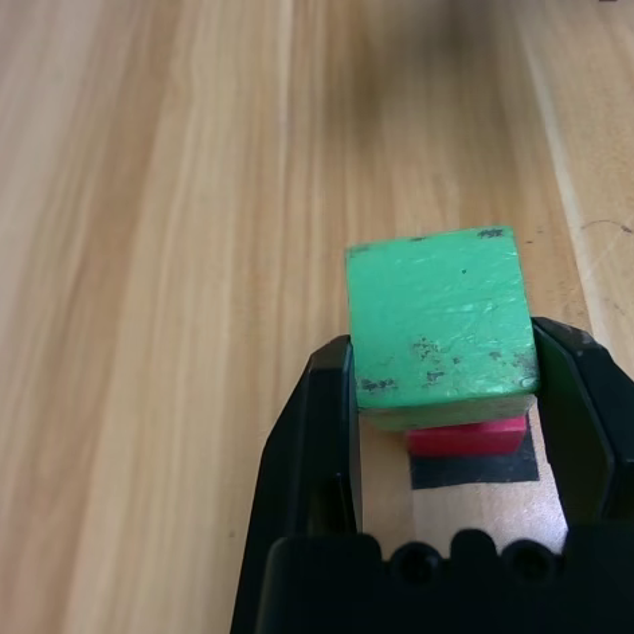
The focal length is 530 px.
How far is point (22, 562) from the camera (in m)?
0.212
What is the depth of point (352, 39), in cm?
31.7
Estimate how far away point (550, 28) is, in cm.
30.2
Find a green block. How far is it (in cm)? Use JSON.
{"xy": [441, 323], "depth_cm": 11.3}
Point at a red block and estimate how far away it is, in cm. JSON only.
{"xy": [490, 437], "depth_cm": 17.1}
